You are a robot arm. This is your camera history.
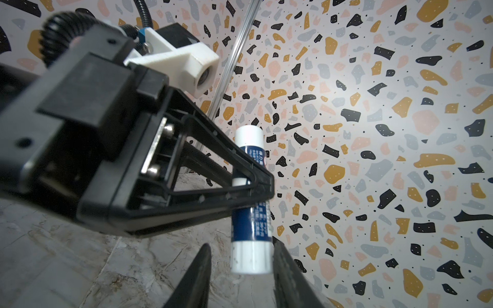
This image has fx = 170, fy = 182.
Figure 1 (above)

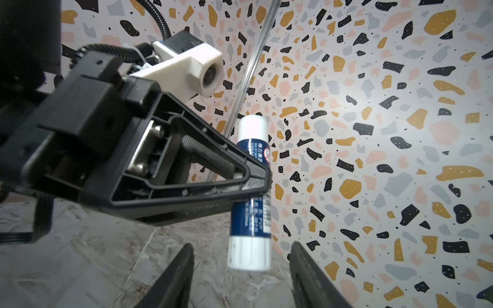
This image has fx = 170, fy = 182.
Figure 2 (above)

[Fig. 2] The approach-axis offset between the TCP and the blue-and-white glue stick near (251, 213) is 10 mm.
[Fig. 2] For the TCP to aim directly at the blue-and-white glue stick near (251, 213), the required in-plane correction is 6 mm to the right and 16 mm up.
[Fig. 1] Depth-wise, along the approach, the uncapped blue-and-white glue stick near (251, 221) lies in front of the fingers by 10 mm.
